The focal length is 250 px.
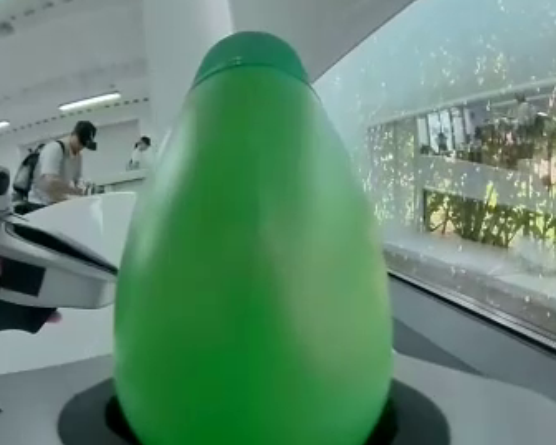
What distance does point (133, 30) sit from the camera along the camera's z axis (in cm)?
237.5

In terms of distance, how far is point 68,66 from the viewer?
2636mm

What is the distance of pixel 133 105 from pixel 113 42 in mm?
2464

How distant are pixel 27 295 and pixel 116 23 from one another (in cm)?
363.8

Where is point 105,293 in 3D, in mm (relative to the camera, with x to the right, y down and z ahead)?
(-110, 47, 136)

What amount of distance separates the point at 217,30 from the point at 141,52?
12.401ft

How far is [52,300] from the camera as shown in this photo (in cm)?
11.3

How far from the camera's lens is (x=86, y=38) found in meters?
2.194

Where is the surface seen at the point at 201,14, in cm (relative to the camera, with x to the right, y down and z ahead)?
(-15.7, -45.3, 42.6)

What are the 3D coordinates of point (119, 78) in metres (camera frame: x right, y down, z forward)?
(-2.564, -2.384, 3.269)

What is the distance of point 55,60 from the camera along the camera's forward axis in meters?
2.337

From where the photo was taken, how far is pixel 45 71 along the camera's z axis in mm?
2491

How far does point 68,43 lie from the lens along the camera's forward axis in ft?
6.993

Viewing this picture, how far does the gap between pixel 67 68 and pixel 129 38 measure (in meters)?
1.261

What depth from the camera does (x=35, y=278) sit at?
10.5 centimetres

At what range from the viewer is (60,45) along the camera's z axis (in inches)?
82.07
